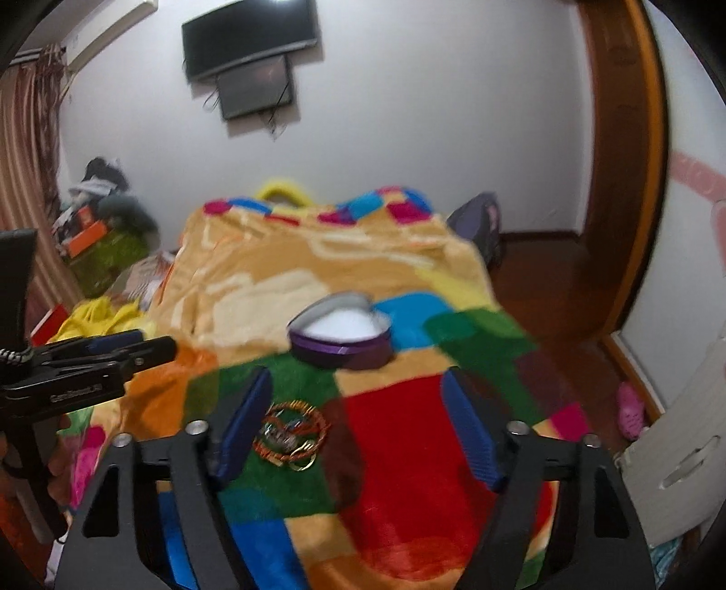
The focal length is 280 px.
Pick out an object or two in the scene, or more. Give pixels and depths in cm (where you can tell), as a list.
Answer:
- heart-shaped purple box [341, 335]
- patchwork blanket [409, 432]: 19.1 cm
- white suitcase [681, 432]
- pink slipper [630, 409]

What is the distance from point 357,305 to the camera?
32.0cm

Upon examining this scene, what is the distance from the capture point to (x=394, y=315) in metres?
0.33

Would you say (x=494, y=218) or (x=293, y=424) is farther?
(x=494, y=218)

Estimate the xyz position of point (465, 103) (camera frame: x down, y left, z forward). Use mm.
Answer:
(-1068, -606, 1154)

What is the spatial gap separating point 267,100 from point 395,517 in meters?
1.55

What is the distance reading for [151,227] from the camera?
1481 millimetres

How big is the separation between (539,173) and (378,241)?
148.6 centimetres

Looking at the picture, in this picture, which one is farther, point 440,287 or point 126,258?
point 126,258

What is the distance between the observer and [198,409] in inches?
8.71

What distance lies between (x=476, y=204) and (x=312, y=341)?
4.555 feet

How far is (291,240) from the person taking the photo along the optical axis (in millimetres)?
494

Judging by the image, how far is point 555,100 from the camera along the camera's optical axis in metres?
1.05

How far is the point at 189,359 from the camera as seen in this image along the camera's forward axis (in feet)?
0.95

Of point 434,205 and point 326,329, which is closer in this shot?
point 326,329

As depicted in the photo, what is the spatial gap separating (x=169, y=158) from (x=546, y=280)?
2311 mm

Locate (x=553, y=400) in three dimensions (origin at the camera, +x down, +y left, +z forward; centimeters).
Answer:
(9.4, -18.8, 20.2)

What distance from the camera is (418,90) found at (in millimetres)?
1129
